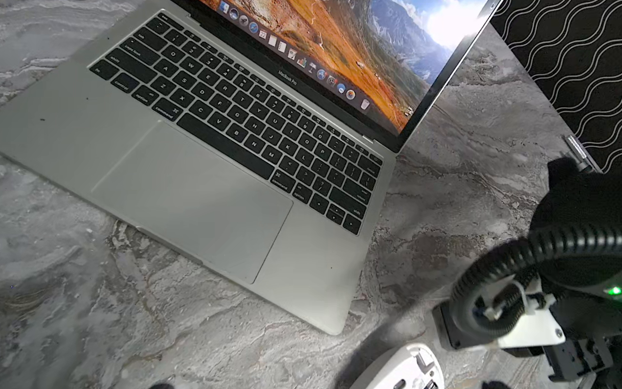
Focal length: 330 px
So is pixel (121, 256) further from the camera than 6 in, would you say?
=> yes
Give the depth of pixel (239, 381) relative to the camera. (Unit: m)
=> 0.238 m
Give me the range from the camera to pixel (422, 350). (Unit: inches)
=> 10.4 in
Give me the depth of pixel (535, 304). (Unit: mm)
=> 235 mm
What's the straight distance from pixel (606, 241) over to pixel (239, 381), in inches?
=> 9.4 in
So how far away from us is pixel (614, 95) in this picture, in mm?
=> 577 mm
